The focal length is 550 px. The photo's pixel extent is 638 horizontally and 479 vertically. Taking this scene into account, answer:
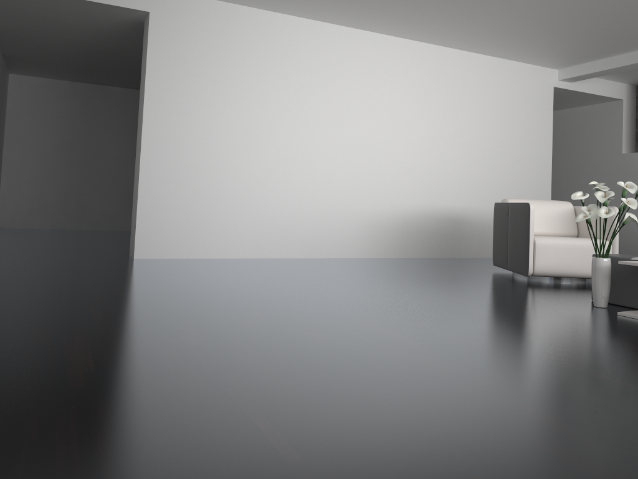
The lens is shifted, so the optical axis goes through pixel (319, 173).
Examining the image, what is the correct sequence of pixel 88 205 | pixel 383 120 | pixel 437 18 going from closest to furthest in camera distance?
pixel 437 18 < pixel 383 120 < pixel 88 205

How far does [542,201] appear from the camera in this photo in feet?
17.1

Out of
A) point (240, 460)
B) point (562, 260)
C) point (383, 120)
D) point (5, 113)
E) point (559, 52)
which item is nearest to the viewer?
point (240, 460)

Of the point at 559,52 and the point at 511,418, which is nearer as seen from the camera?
the point at 511,418

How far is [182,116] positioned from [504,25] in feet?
11.2

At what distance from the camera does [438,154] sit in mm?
6449

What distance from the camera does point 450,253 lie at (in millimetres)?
6481

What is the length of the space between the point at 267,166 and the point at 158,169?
107 centimetres

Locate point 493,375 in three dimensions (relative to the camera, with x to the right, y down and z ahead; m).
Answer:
(0.61, 0.71, 1.92)

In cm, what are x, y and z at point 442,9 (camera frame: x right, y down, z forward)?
(119, -159, 532)

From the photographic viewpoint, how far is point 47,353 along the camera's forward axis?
6.36 feet

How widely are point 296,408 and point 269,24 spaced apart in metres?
4.60

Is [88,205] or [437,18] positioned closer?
[437,18]

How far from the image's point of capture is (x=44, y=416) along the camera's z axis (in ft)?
4.60

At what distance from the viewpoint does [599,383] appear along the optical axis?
6.21 ft

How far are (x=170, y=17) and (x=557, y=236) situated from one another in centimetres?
402

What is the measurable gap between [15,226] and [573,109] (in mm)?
8677

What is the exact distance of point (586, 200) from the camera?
27.4ft

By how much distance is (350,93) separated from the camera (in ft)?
19.5

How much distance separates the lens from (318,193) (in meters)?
5.76

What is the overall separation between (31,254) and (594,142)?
7.63 m

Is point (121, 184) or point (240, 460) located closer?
point (240, 460)

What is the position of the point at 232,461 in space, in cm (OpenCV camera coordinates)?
(-19, 63, 121)
